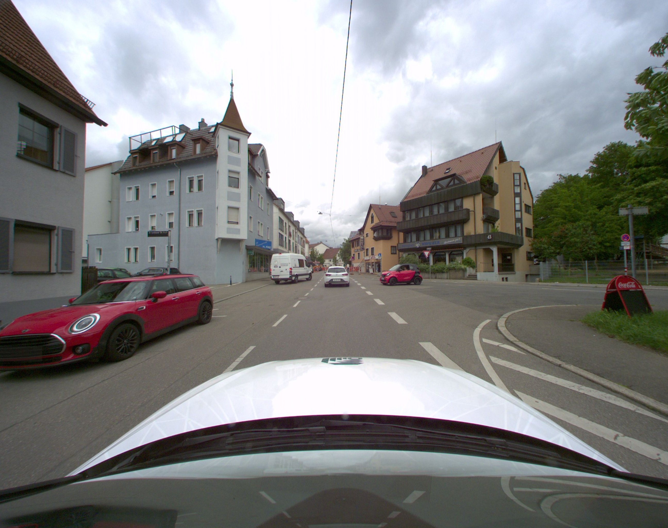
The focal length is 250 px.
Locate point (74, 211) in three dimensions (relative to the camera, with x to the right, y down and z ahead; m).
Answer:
(-8.63, -1.65, 8.18)

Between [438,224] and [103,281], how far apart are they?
1134 inches

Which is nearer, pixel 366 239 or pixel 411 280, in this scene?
pixel 411 280

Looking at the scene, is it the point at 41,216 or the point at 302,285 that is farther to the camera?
the point at 302,285

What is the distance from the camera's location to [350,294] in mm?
12850

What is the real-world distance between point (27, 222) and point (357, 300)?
1047cm

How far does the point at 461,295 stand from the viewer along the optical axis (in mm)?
11494

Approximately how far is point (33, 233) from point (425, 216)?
30192mm

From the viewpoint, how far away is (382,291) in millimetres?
13840

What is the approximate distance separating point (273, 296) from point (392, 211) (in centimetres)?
3394

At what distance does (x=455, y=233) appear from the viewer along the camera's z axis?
92.6ft

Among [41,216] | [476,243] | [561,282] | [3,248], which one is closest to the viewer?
[3,248]

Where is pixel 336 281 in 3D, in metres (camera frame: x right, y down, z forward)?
(-0.16, 1.26, 16.51)

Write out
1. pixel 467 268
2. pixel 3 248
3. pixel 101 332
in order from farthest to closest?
pixel 467 268 > pixel 3 248 > pixel 101 332

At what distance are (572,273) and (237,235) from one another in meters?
28.0

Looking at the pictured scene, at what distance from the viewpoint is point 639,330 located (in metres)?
4.48

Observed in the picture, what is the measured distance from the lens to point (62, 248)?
7.75 metres

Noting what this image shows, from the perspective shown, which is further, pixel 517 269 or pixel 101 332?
pixel 517 269

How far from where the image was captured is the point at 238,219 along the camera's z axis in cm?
2155

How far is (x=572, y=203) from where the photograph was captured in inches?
1024

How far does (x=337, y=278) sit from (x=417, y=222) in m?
18.5

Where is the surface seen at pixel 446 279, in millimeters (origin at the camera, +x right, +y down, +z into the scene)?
(10414, 1581, 24163)

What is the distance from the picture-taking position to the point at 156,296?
5225 millimetres
